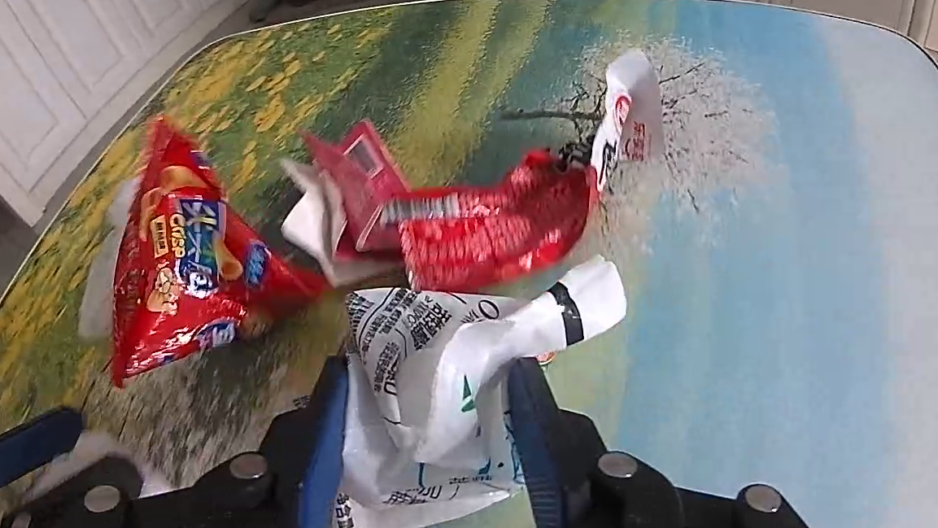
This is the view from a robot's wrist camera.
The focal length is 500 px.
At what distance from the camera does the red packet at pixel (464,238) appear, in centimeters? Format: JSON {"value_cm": 14.9}
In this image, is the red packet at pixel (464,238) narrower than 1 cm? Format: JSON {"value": false}
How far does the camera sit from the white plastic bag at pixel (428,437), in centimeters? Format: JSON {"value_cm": 10.5}
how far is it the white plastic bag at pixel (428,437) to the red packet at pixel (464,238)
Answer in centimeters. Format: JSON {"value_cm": 6.3}
